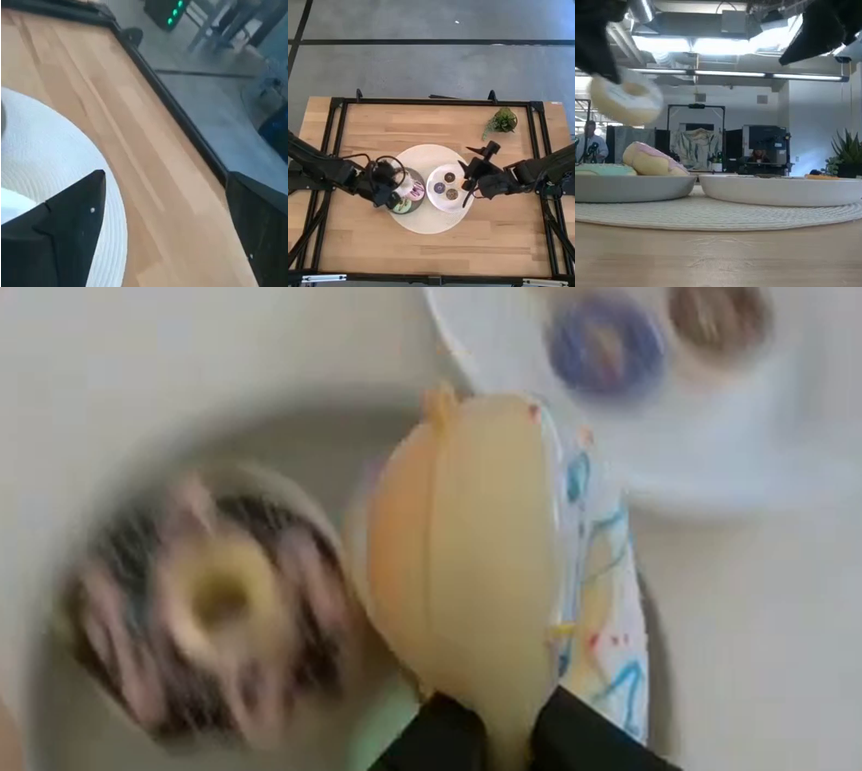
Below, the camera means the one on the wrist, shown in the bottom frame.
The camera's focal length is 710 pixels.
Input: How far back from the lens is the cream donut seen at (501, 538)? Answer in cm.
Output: 9.0 cm
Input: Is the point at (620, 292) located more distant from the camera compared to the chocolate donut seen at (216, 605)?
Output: yes
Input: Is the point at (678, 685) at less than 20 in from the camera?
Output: yes
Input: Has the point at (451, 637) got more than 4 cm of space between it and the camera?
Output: yes
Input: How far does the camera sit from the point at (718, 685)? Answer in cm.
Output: 25.9 cm
